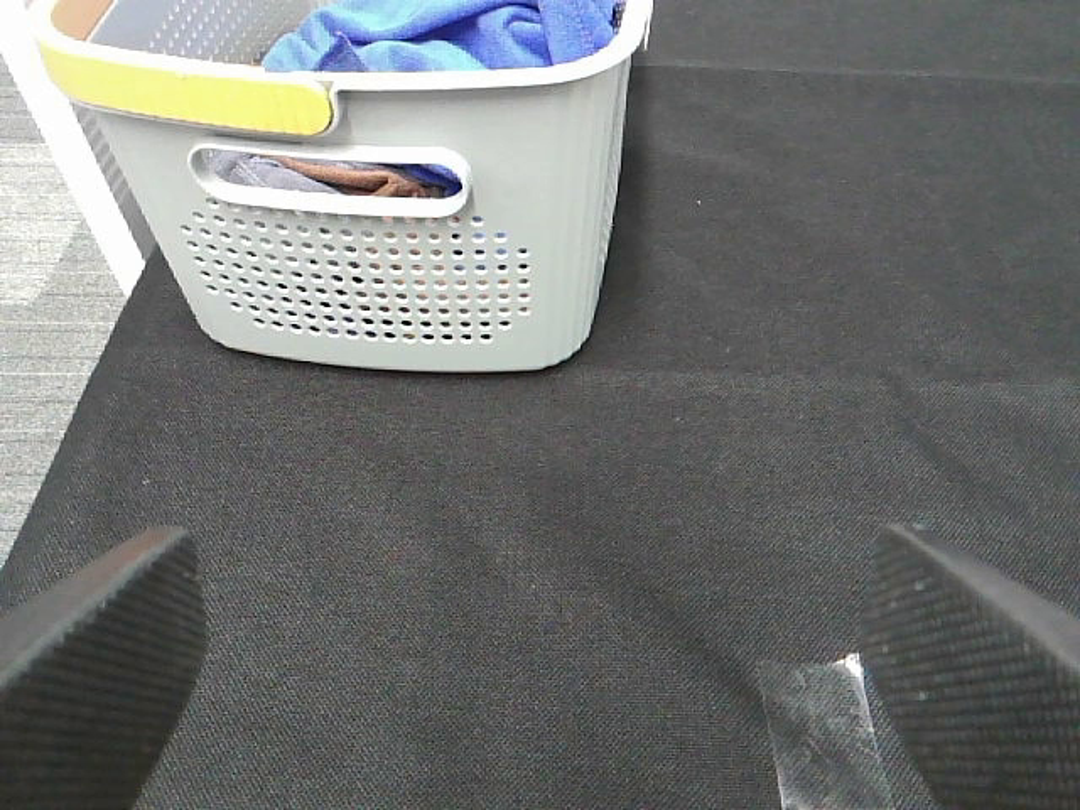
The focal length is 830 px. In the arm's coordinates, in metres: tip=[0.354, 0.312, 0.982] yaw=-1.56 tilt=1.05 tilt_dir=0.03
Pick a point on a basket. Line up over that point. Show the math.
Basket: at (407, 272)
Where the gripper would land: below the image
Error right in the image ≈ -0.063 m
Error up in the image ≈ 0.240 m
Image right, in the arm's axes = (cos(yaw), sin(yaw)) = (cos(-1.56), sin(-1.56)) = (0.011, -1.000)
Image up, in the arm's axes = (-sin(yaw), cos(yaw)) = (1.000, 0.011)
Move = error right × image right + error up × image up = -0.063 × (0.011, -1.000) + 0.240 × (1.000, 0.011) = (0.239, 0.066) m
Goal = tip + move = (0.354, 0.312) + (0.239, 0.066) = (0.593, 0.378) m
Length of the move = √(0.239² + 0.066²) = 0.248 m
Already lined up (within 0.02 m)? 0.248 ≥ 0.02, so no
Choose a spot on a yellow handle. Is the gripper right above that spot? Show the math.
Yellow handle: at (188, 93)
Where the gripper would land: below the image
Error right in the image ≈ -0.136 m
Error up in the image ≈ 0.240 m
Image right, in the arm's axes = (cos(yaw), sin(yaw)) = (cos(-1.56), sin(-1.56)) = (0.011, -1.000)
Image up, in the arm's axes = (-sin(yaw), cos(yaw)) = (1.000, 0.011)
Move = error right × image right + error up × image up = -0.136 × (0.011, -1.000) + 0.240 × (1.000, 0.011) = (0.239, 0.139) m
Goal = tip + move = (0.354, 0.312) + (0.239, 0.139) = (0.593, 0.451) m
Length of the move = √(0.239² + 0.139²) = 0.276 m
Lined up (within 0.02 m)? 0.276 ≥ 0.02, so no
